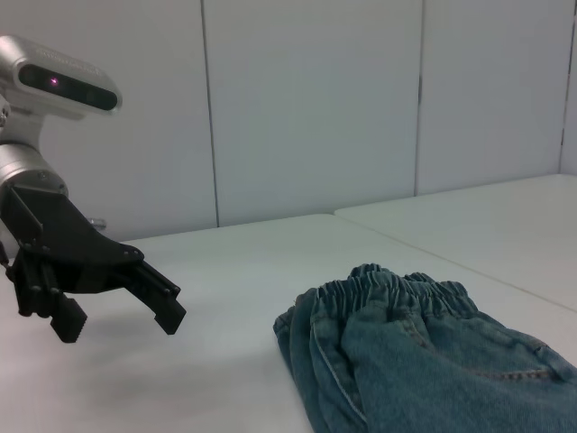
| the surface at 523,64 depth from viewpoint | 104 cm |
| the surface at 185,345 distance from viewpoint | 48 cm |
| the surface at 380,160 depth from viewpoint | 96 cm |
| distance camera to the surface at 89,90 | 42 cm |
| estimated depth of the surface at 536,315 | 52 cm |
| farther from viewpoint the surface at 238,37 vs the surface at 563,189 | The surface at 563,189 |
